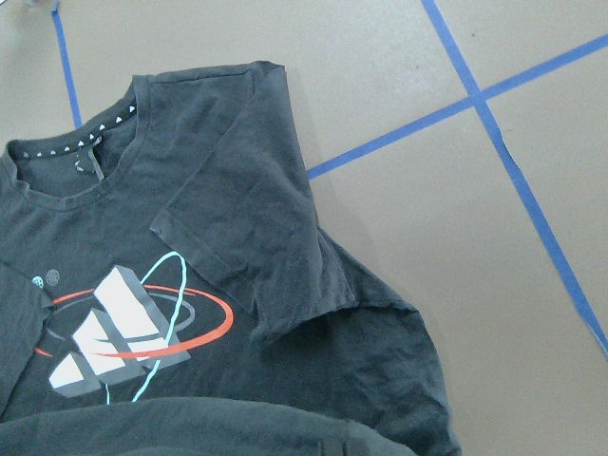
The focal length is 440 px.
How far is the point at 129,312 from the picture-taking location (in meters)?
0.438

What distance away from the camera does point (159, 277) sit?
43.8cm

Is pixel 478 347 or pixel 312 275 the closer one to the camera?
pixel 478 347

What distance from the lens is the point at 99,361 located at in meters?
0.437

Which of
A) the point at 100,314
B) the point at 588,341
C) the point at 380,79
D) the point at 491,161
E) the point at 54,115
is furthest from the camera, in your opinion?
the point at 54,115

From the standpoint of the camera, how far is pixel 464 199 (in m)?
0.369

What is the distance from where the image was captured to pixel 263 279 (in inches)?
15.85

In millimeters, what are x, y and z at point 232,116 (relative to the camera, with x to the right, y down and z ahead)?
(-75, -114, 453)

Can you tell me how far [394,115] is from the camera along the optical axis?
0.402 metres

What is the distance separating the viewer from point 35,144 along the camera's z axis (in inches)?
20.70

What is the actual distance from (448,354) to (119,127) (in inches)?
16.27

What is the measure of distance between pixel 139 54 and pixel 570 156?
1.497ft

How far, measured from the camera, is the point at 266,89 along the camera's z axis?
1.437 ft

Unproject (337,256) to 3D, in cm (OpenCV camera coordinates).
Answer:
(2.9, 2.7, 39.2)

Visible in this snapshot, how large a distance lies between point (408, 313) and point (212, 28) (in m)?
0.366

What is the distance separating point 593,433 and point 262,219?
308 mm

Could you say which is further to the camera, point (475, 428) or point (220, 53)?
point (220, 53)

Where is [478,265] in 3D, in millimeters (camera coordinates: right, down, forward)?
(140, 32, 355)

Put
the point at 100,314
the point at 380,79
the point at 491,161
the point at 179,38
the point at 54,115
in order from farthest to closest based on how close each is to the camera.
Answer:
the point at 54,115
the point at 179,38
the point at 100,314
the point at 380,79
the point at 491,161

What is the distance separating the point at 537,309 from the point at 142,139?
16.37 inches

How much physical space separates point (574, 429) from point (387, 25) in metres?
0.374

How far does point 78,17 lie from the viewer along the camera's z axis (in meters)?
0.549

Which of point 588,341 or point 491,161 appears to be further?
point 491,161
